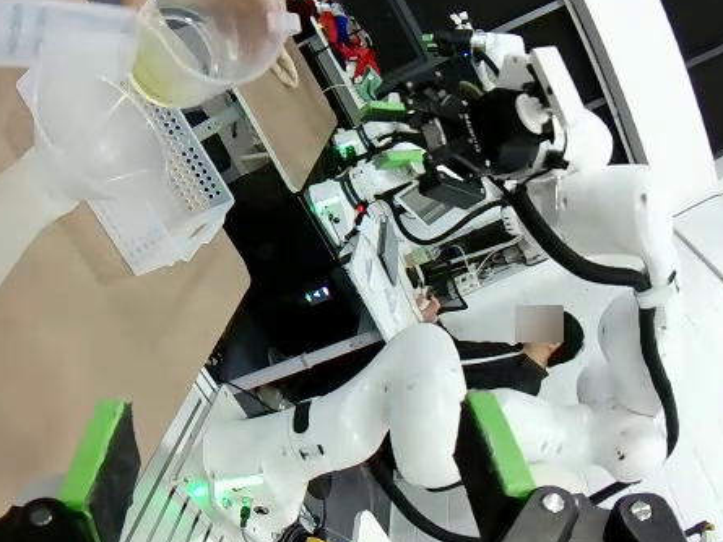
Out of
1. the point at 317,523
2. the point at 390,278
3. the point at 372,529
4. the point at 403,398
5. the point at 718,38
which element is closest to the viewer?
the point at 403,398

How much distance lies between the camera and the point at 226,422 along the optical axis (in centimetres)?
87.6

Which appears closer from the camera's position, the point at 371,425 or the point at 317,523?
the point at 371,425

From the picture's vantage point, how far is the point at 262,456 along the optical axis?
2.617 ft

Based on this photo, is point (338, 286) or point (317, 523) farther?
point (338, 286)

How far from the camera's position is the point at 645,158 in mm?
4138

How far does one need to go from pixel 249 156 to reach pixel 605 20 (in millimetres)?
2784

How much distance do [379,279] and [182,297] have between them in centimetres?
136.5

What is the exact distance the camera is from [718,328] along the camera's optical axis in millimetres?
2963

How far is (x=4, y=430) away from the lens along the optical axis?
1.285 ft

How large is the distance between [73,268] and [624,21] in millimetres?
4314

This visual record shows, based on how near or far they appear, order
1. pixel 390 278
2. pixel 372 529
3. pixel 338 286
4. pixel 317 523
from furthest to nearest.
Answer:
pixel 338 286, pixel 390 278, pixel 372 529, pixel 317 523

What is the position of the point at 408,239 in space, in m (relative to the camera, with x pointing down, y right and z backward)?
(-0.152, 0.231, -2.855)

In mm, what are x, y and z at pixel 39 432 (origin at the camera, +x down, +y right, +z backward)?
(138, -264, -427)

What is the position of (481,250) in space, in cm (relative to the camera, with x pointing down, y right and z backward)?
(-15.2, 93.3, -449.5)

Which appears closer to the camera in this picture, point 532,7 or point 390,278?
point 390,278

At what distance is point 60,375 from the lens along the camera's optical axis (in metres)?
0.476

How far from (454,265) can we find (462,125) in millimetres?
4034

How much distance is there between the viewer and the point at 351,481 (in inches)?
120.88

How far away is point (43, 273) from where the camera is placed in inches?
19.75

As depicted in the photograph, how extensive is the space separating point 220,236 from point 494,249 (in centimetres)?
379.8

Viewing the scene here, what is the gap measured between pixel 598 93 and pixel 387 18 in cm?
170.6

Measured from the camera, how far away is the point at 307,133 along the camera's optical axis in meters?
2.050
